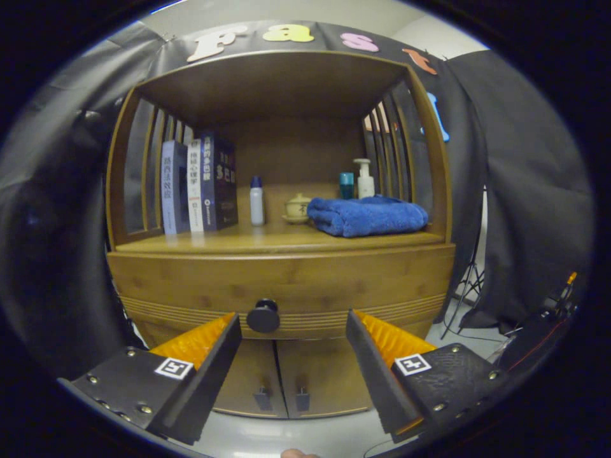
Estimate the camera's range to the surface at [237, 249].
10.1 inches.
From the camera, how far is the pump bottle? Not visible? Then just say "N/A".
19.9 inches.
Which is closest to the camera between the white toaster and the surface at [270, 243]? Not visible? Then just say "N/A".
N/A
Tell me the distance from the viewpoint to the small white bottle at [257, 200]. Not visible? Then just say "N/A".
19.2 inches.
